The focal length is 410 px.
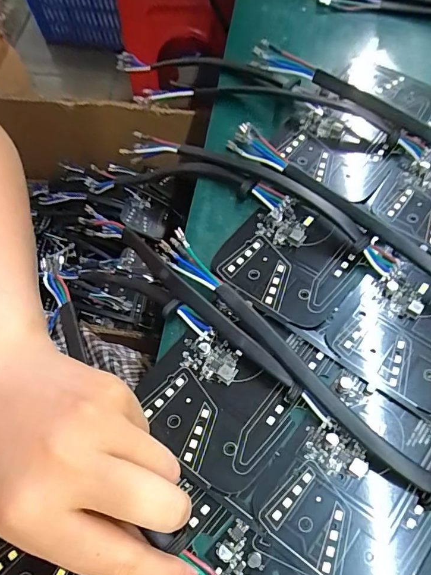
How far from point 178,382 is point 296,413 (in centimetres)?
6.3

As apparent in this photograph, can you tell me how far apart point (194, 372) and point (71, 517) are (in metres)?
0.098

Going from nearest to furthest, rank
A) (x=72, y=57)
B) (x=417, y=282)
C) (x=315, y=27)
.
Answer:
(x=417, y=282) < (x=315, y=27) < (x=72, y=57)

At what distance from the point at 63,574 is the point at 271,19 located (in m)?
0.414

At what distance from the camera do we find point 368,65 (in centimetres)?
34.2

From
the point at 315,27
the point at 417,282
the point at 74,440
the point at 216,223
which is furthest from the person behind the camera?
the point at 315,27

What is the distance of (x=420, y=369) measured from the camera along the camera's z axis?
0.670 feet

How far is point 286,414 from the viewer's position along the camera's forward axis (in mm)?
196

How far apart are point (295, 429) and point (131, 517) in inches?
3.60

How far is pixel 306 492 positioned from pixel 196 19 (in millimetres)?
1000

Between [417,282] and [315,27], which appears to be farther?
[315,27]

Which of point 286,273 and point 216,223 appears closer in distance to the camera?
point 286,273

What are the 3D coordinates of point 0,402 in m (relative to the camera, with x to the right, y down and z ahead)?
(-0.079, 0.045, 0.154)

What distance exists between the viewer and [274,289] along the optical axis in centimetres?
23.5

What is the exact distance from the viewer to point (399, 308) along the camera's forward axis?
226 mm

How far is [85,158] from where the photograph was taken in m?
0.726

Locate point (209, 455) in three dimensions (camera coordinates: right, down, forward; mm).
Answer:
(-2, 84, 188)

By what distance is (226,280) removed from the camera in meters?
0.240

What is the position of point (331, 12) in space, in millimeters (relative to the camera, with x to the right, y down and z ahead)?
(100, -219, 383)

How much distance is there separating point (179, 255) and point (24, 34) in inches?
62.02

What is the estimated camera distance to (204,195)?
0.929ft

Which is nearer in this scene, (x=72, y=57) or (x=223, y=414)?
(x=223, y=414)

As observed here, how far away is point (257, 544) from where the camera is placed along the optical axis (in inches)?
6.53
